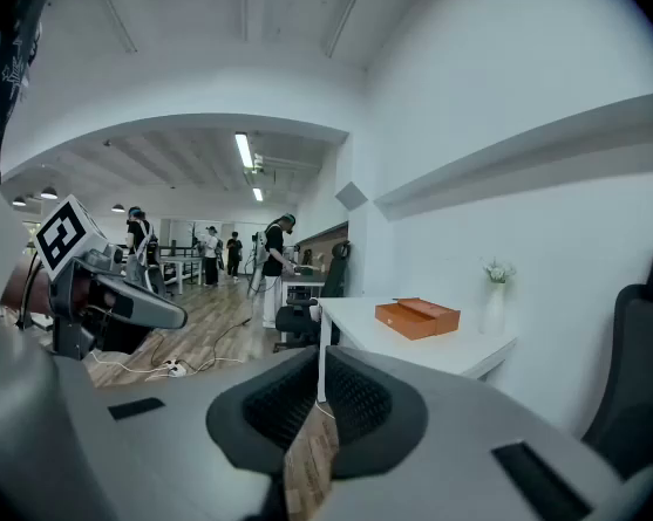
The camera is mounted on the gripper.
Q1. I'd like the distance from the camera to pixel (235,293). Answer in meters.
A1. Approx. 4.279 m

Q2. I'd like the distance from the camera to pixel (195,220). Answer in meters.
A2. Approx. 4.857 m

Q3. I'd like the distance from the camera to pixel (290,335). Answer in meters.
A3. Approx. 2.024 m

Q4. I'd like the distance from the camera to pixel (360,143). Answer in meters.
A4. Approx. 1.445 m

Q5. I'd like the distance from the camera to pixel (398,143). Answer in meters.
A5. Approx. 1.112 m

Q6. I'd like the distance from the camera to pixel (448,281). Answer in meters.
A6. Approx. 0.895 m

